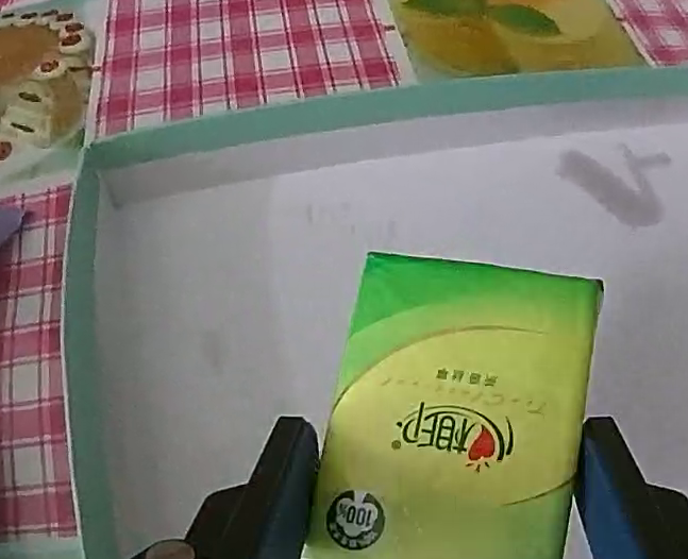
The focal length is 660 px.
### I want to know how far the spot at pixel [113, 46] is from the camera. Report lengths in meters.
Close to 0.261 m.

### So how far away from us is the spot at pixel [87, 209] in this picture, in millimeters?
That's 186 mm.

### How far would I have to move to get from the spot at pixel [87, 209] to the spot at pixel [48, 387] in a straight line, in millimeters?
About 55 mm.

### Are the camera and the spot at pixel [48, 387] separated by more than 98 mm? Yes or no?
yes

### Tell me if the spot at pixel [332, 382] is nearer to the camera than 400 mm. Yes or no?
yes

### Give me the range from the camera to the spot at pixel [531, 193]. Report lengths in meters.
Close to 0.219 m.

